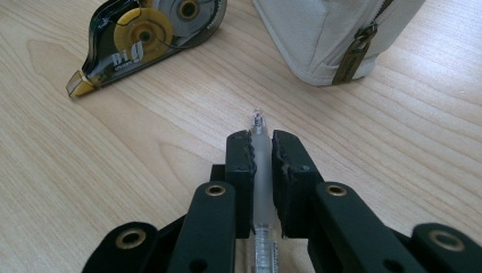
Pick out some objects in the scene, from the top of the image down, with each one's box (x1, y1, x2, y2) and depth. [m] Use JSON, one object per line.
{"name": "white zippered pouch", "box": [254, 0, 424, 85], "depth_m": 0.109}
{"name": "black correction tape dispenser", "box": [67, 0, 226, 97], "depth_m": 0.123}

